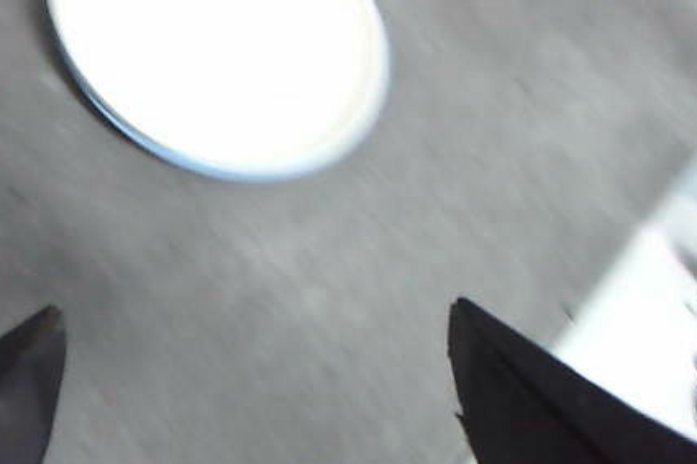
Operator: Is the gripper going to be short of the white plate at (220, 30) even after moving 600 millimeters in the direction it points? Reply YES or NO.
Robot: NO
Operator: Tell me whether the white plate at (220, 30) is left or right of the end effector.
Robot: Left, as far as I can tell.
